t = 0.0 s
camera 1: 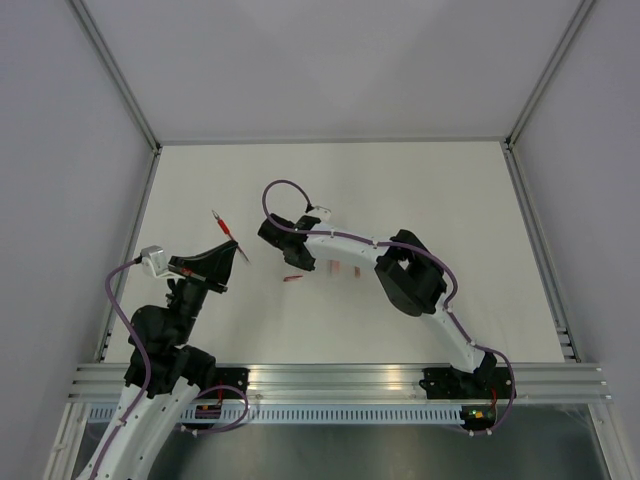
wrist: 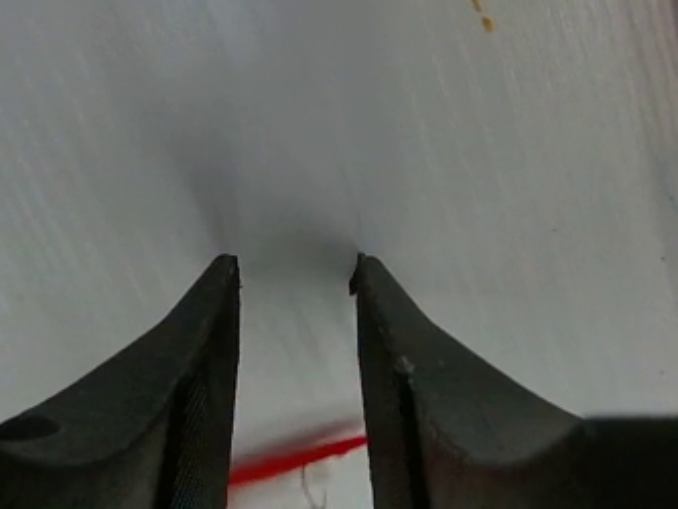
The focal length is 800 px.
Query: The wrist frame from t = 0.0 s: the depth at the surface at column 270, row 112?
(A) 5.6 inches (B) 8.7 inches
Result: (A) 5.6 inches
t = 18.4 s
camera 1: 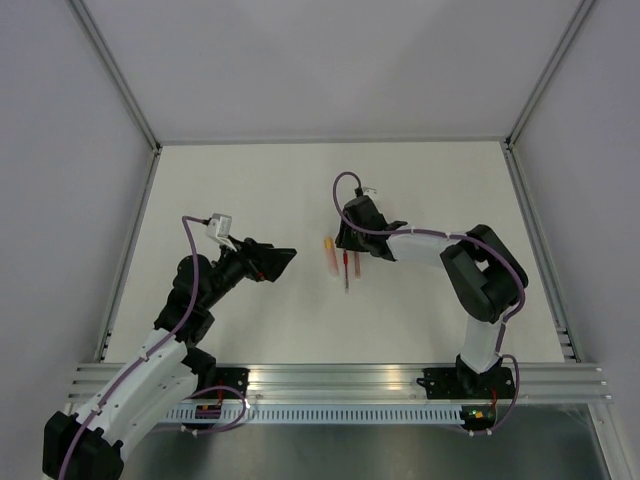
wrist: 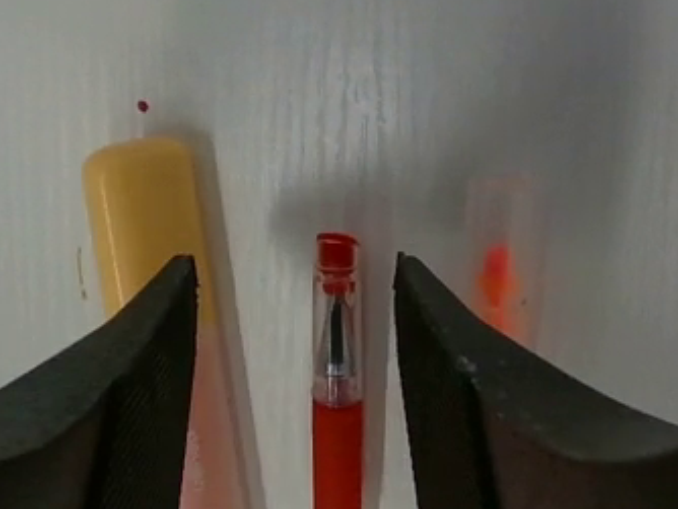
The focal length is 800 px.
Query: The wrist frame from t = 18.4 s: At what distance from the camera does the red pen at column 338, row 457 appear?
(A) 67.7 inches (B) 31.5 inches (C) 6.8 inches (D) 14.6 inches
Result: (C) 6.8 inches
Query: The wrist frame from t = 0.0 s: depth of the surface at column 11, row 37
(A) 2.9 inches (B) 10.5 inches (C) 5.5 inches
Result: (C) 5.5 inches
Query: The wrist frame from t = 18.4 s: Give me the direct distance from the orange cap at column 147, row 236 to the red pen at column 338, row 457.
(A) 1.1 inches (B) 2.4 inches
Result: (B) 2.4 inches
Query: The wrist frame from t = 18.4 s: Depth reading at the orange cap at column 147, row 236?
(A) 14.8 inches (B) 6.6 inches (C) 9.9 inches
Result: (B) 6.6 inches
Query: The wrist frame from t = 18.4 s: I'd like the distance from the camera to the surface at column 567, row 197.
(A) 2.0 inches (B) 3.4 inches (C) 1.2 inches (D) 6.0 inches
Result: (D) 6.0 inches
